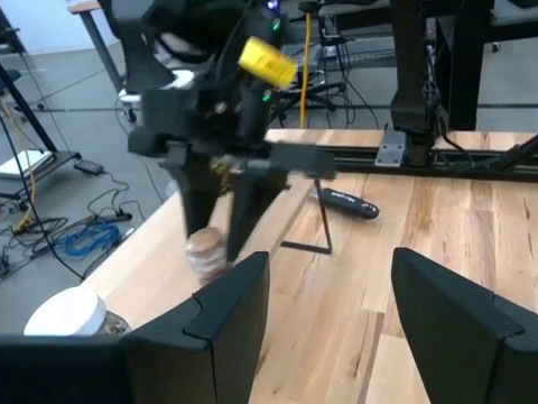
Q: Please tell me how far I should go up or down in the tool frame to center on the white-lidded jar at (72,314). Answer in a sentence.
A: For the arm to point straight at the white-lidded jar at (72,314), its up/down shift in the gripper's frame is 0.088 m down.
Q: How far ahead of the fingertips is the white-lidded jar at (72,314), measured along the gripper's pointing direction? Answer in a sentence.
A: In the pointing direction, the distance still to close between the jaws and the white-lidded jar at (72,314) is 0.095 m.
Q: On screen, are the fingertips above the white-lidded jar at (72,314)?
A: Yes.
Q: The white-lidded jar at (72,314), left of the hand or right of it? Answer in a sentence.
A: Relative to the end effector, the white-lidded jar at (72,314) falls on the left.
